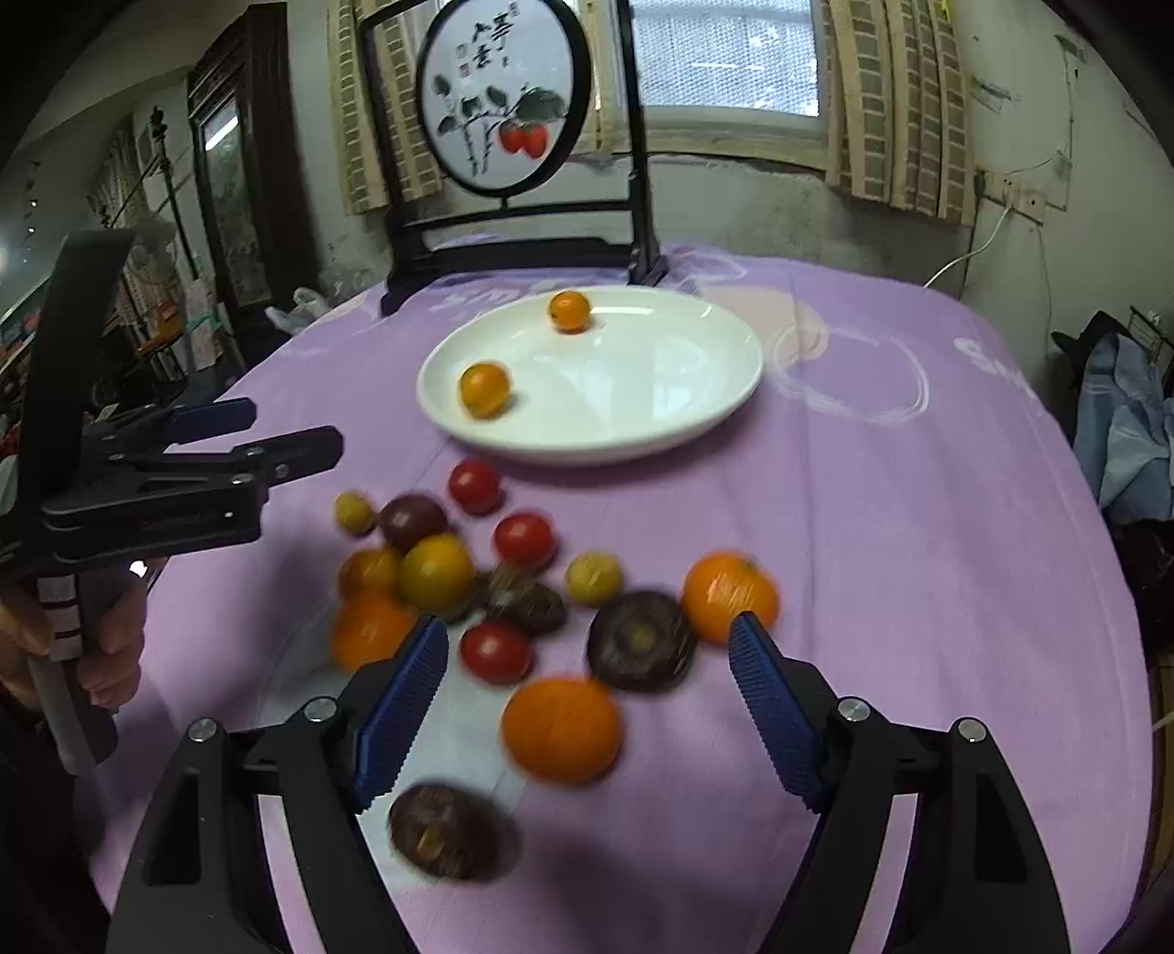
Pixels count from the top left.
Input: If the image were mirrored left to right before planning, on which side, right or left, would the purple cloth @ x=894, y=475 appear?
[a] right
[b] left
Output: [b] left
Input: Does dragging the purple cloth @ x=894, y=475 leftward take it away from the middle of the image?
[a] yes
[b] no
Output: [b] no
